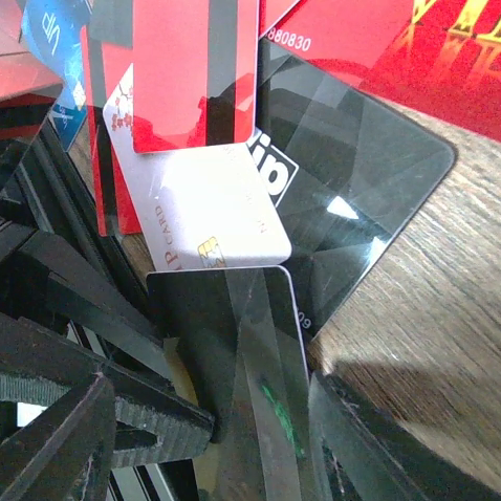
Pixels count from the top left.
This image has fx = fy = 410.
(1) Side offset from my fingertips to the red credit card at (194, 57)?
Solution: Approximately 5 mm left.
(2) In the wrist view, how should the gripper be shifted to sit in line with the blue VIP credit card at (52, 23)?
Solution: Roughly 73 mm left and 88 mm up.
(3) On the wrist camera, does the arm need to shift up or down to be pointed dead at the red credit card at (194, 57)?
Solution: The answer is up.
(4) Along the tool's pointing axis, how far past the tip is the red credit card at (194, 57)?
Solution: The red credit card at (194, 57) is 56 mm ahead.
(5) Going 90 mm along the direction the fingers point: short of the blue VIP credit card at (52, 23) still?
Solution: Yes.
